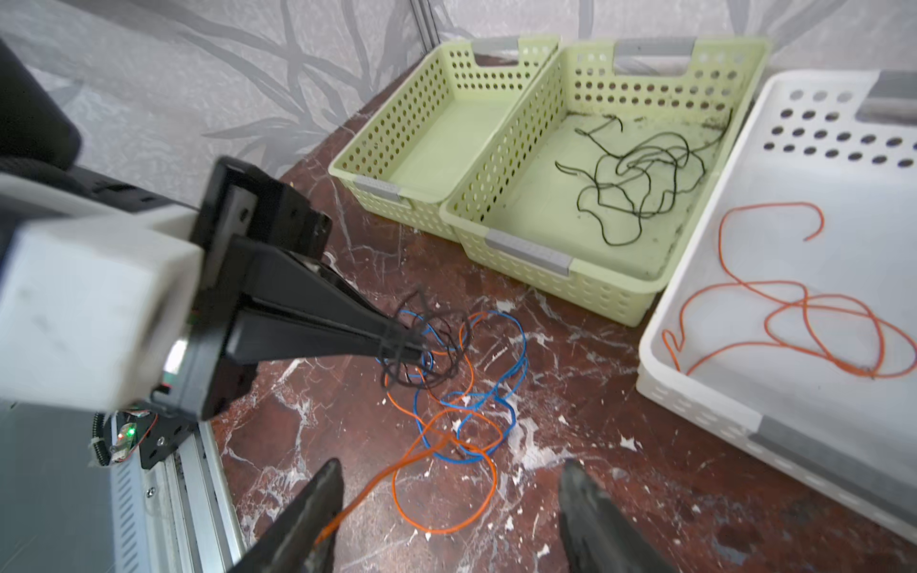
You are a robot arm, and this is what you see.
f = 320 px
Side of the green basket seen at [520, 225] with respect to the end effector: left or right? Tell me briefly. Going by the photo, right.
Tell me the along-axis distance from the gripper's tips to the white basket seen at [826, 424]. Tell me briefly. 3.9 in along the approach axis.
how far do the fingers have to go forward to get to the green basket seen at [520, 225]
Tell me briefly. Approx. 12.6 in.
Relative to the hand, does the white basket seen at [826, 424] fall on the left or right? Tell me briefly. It's right for the white basket seen at [826, 424].
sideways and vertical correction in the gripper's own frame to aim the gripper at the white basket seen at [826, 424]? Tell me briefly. Move 10.3 in right and 3.6 in down.
